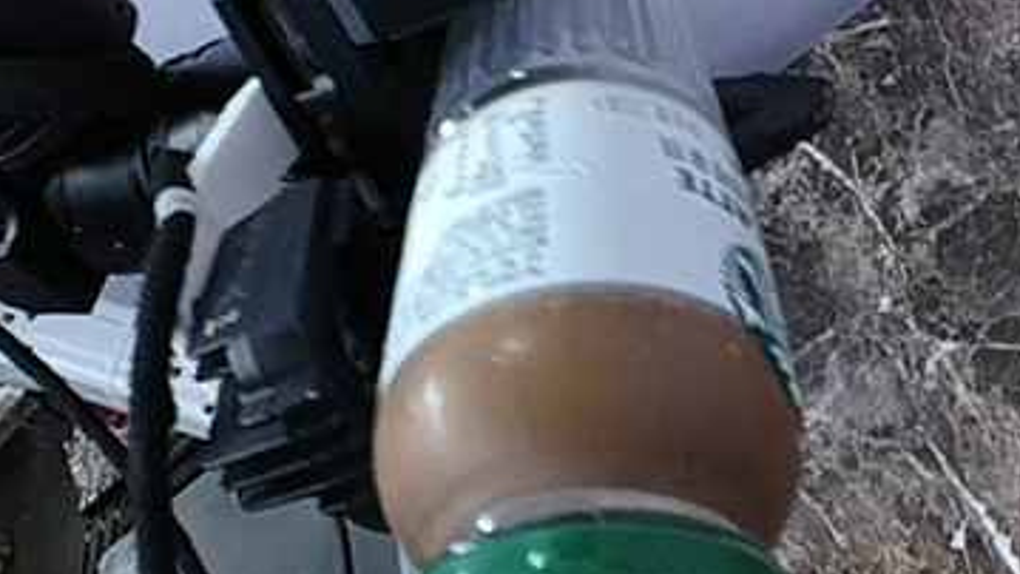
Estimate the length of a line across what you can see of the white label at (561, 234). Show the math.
Actual span: about 4.8 cm
Endpoints: (408, 228), (760, 242)
Span in pixels = sqrt((760 - 408)^2 + (242 - 228)^2) = 352 px
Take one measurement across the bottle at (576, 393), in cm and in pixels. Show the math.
Actual span: about 4.7 cm
Endpoints: (381, 395), (793, 391)
Span in pixels = sqrt((793 - 381)^2 + (395 - 391)^2) = 412 px
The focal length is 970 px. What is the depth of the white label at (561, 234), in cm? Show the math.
Distance from the camera = focal length * actual span / span in pixels = 970 * 4.8 / 352 = 13.2 cm
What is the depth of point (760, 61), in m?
0.629
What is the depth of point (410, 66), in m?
0.187
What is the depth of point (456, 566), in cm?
8.8
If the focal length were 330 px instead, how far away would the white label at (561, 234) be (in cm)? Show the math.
Distance from the camera = focal length * actual span / span in pixels = 330 * 4.8 / 352 = 4.5 cm
